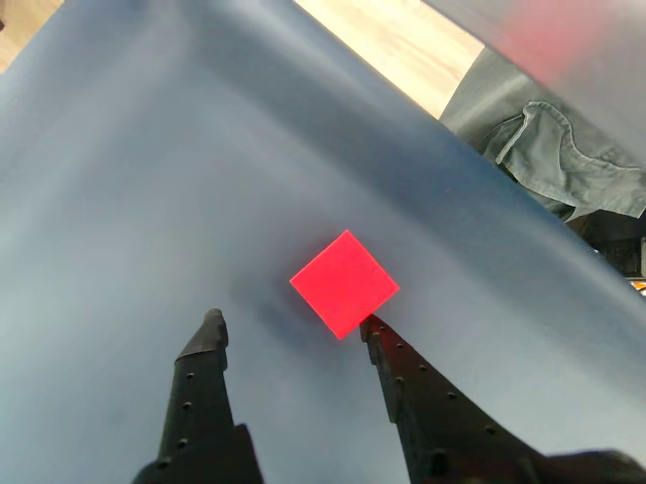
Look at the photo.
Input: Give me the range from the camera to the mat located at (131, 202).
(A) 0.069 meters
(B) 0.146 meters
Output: (B)
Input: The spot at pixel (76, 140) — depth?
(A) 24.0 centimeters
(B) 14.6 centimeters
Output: (B)
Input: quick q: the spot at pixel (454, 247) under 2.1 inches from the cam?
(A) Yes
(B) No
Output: (B)
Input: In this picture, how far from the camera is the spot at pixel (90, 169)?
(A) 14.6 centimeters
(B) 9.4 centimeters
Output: (A)
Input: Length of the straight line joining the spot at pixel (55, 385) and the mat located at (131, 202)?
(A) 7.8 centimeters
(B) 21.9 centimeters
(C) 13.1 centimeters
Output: (C)
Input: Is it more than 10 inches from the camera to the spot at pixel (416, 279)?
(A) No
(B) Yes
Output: (A)
